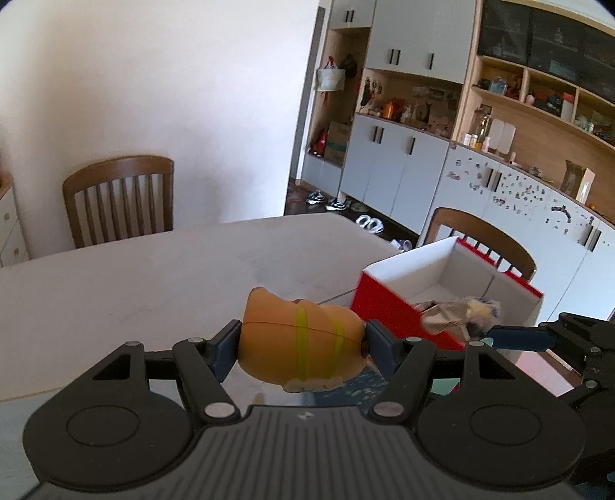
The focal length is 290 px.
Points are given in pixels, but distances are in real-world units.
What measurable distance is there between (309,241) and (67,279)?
1.586ft

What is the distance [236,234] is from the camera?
581 millimetres

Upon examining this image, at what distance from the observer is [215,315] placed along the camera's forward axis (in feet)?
1.252

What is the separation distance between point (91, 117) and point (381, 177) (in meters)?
2.210

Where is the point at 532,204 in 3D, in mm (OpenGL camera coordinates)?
(1474, 327, -1422)

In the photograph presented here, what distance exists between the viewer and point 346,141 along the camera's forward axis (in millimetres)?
2623

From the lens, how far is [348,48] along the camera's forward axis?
103.00 inches

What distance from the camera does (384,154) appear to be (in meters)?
2.319

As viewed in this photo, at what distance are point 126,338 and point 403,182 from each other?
2.301m

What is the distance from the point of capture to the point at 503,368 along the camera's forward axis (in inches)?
2.72

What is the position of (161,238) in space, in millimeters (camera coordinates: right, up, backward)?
(-281, 33, -516)

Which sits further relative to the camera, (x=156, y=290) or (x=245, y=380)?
(x=156, y=290)

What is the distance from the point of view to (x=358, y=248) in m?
0.621

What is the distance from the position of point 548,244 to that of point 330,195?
7.035 feet

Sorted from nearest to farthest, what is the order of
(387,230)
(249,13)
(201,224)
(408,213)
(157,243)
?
(157,243)
(249,13)
(201,224)
(408,213)
(387,230)

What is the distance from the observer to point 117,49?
2.147ft

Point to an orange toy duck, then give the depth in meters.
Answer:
(302, 340), 0.120 meters

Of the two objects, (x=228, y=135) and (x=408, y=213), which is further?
(x=408, y=213)
